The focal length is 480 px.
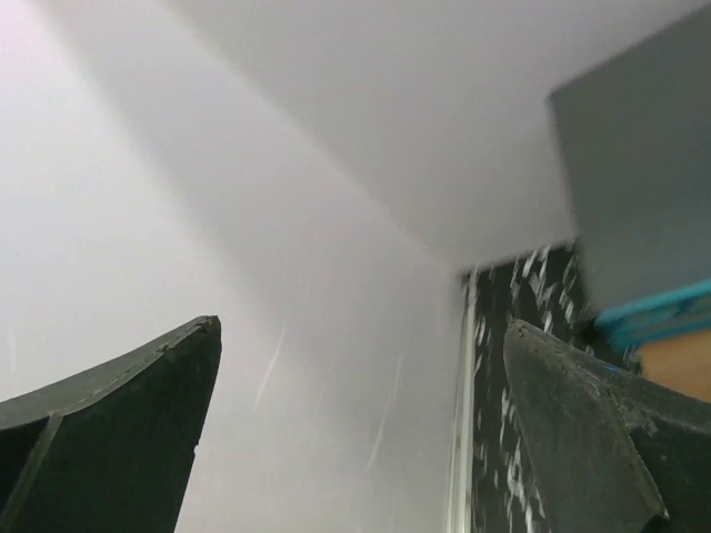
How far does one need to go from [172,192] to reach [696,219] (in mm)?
427

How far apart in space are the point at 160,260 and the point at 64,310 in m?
0.092

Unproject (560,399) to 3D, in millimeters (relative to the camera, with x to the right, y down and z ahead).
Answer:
(46, 30, 106)

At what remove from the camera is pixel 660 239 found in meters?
0.304

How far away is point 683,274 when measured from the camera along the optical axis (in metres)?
0.279

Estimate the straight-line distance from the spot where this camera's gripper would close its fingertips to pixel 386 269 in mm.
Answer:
562

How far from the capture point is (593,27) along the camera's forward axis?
47.5cm

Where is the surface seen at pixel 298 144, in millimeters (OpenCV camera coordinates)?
(-73, -156, 622)

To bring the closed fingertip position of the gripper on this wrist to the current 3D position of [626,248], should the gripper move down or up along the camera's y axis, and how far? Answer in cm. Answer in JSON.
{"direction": "up", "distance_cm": 3.2}

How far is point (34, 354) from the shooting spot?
0.343 meters

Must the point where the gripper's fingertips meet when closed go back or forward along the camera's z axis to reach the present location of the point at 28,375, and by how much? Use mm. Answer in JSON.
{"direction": "forward", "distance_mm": 187}

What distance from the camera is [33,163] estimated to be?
379mm

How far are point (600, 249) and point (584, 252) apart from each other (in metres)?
0.011

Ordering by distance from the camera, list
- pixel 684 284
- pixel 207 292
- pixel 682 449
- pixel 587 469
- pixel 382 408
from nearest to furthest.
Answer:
pixel 682 449
pixel 587 469
pixel 684 284
pixel 207 292
pixel 382 408

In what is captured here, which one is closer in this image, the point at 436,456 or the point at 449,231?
the point at 436,456

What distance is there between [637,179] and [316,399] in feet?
1.255

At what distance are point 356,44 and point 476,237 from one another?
1.206ft

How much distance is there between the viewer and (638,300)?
290 millimetres

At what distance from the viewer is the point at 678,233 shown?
0.298 meters

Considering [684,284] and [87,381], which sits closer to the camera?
[87,381]

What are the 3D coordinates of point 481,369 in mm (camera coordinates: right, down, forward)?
(191, 156, 721)

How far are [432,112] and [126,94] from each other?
340 mm

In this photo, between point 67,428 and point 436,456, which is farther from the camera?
point 436,456

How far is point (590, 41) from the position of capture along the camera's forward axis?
0.488 metres

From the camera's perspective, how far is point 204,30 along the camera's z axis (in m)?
0.545

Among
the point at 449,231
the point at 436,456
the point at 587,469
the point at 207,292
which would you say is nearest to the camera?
the point at 587,469

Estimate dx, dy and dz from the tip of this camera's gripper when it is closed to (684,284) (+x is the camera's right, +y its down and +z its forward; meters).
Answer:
(0.193, -0.008, 0.126)
